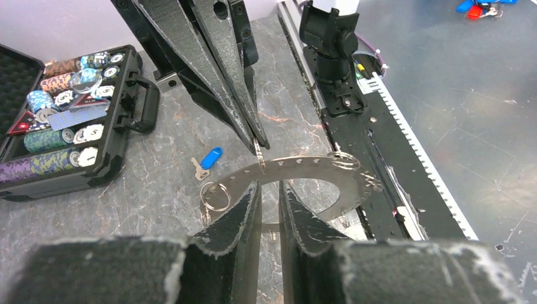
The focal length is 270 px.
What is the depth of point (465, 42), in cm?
53.9
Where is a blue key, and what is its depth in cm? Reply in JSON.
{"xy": [215, 154], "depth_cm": 48.1}
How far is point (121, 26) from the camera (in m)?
0.68
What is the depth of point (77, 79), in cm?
55.5
